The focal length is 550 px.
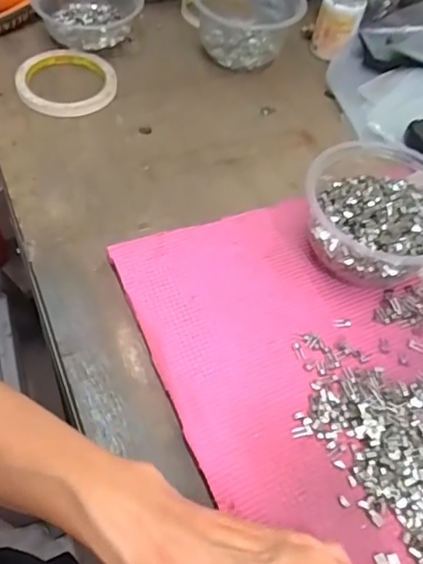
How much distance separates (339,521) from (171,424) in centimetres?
11.6

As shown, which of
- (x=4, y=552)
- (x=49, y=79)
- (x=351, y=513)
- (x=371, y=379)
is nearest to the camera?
(x=351, y=513)

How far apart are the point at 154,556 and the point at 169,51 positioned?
1.709 ft

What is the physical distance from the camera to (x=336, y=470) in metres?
0.343

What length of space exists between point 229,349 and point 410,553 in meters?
0.159

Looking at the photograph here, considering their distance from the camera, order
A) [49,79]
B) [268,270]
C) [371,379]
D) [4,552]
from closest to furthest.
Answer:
[371,379]
[268,270]
[4,552]
[49,79]

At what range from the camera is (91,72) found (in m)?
0.558

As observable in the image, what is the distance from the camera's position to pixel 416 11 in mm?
634

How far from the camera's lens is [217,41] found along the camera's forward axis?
0.596 m

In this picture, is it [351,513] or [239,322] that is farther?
[239,322]

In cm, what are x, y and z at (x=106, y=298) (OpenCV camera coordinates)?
(-7.9, 1.3, 40.6)

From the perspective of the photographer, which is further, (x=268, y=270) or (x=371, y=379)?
(x=268, y=270)

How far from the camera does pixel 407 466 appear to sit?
343 millimetres

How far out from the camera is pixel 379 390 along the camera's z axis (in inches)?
14.80

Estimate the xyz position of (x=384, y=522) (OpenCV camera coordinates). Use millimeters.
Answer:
(100, 140, 327)

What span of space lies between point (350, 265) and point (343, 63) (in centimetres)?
30.0

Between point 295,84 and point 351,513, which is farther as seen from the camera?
point 295,84

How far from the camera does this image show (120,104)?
537 mm

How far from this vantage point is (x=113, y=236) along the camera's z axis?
439 mm

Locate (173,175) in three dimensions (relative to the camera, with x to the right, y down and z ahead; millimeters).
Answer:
(-35, -96, 492)

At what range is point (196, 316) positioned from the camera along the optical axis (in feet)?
1.301

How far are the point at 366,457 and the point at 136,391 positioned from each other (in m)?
0.152

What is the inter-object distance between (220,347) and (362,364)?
98mm
